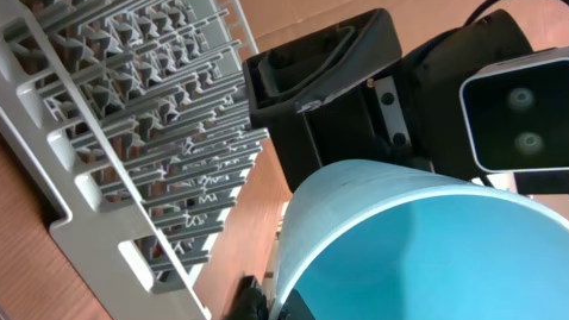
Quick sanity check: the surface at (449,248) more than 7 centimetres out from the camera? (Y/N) Y
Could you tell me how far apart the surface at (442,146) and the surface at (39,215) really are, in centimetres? 33.2 centimetres
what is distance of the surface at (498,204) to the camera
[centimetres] 9.1 centimetres
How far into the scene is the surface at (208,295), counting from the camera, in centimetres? 55.5 centimetres
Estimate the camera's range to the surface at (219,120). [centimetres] 59.4 centimetres
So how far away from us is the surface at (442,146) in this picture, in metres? 0.180 metres
